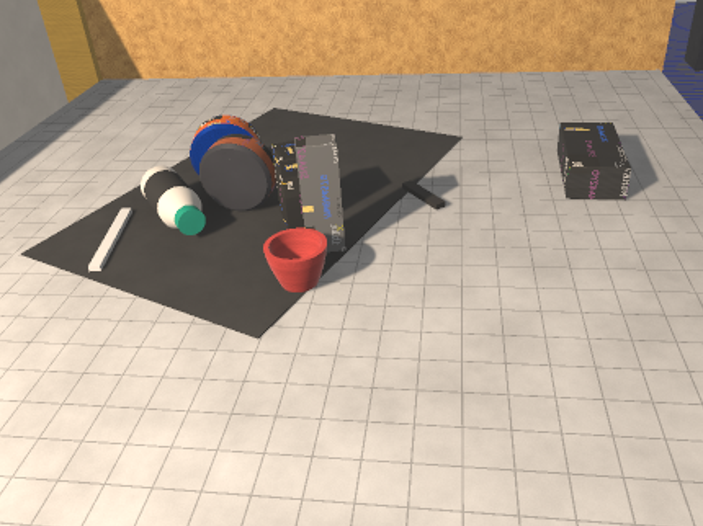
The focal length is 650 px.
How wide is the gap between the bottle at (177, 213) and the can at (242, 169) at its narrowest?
Around 13 millimeters.

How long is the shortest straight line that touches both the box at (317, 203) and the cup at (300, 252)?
Around 17 millimeters.

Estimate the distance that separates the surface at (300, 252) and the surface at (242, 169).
Around 143 millimeters.

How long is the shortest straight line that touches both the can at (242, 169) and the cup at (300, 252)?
Around 112 millimeters.

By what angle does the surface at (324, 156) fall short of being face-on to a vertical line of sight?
Around 90°.

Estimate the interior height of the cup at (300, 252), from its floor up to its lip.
Around 34 millimeters.

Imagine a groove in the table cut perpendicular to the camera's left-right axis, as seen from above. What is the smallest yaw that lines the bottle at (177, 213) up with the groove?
Around 29°.

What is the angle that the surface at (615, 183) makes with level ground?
Around 90°.

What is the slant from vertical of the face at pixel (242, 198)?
Around 0°.

